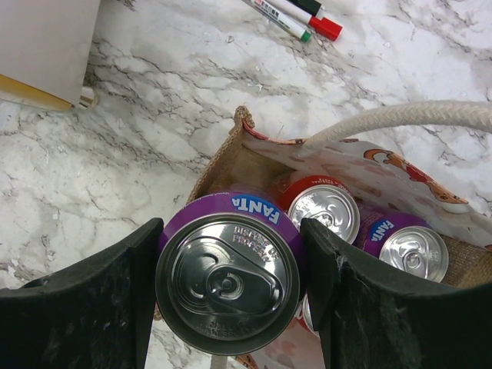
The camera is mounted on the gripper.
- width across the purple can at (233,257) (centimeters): 5
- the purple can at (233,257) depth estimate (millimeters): 110
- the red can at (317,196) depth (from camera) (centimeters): 22
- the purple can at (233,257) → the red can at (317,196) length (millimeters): 122
